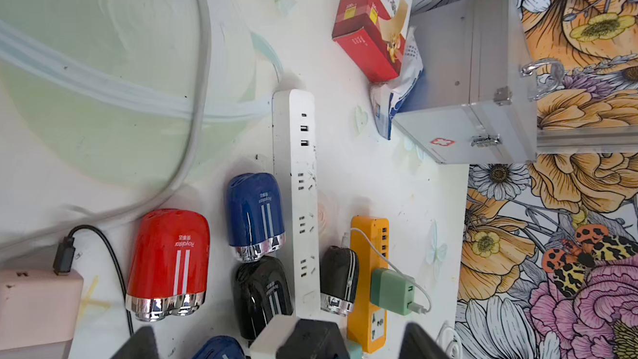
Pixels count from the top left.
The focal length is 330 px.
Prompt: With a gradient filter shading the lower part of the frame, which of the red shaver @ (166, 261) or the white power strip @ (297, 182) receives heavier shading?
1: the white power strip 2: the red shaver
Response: 2

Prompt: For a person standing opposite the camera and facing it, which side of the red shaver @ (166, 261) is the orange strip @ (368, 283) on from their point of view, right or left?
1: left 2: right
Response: 1

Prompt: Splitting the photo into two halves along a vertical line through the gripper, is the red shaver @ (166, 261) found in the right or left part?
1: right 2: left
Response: 2

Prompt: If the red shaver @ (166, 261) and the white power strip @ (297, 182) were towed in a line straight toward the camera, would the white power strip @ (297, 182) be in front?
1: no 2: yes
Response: 1

